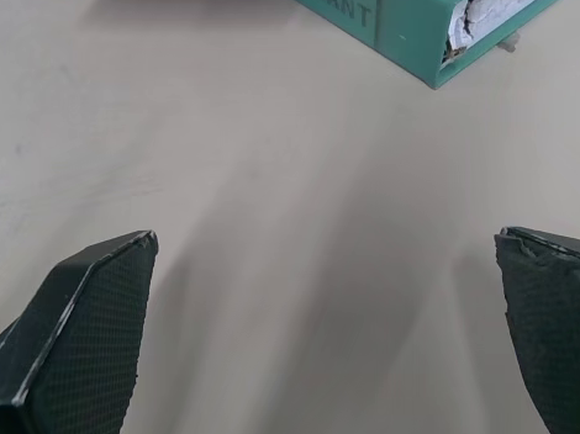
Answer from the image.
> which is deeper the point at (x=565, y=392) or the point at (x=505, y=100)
the point at (x=505, y=100)
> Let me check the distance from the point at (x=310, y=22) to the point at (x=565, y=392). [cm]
14.6 cm
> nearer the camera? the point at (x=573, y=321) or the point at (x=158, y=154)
the point at (x=573, y=321)
